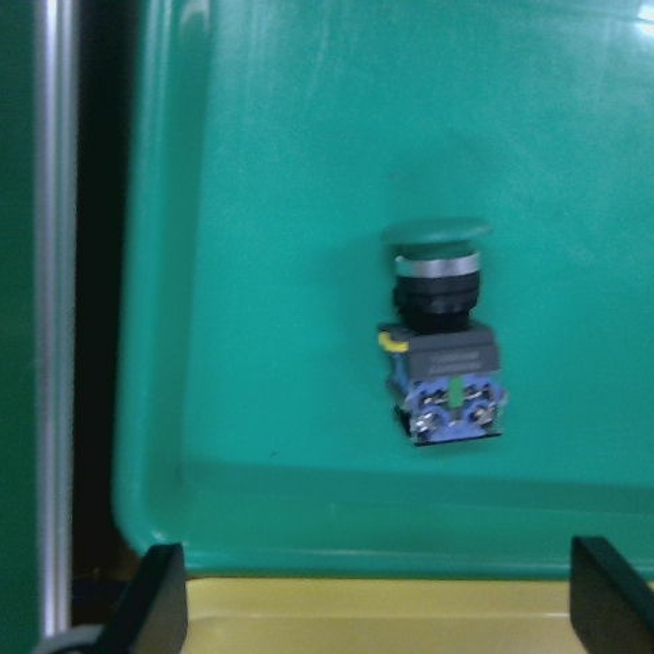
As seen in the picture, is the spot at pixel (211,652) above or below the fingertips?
below
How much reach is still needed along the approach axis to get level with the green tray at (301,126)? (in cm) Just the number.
8.1
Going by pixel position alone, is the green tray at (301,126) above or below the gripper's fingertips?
above
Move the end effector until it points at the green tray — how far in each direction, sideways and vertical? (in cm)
left by 2.1 and up by 12.2
